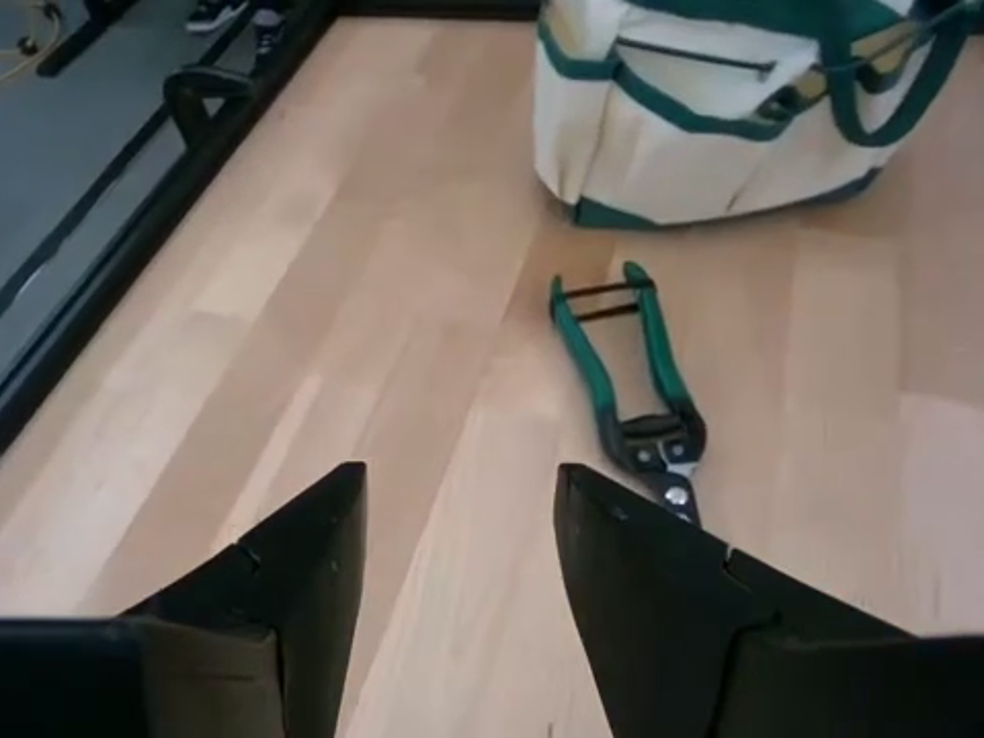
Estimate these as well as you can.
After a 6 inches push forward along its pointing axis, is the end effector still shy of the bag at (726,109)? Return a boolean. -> true
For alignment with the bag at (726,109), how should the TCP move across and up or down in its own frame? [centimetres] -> Move the gripper 13.8 centimetres right and 6.7 centimetres up.
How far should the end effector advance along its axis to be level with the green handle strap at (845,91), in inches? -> It's 8.2 inches.
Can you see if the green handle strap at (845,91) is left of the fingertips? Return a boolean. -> false
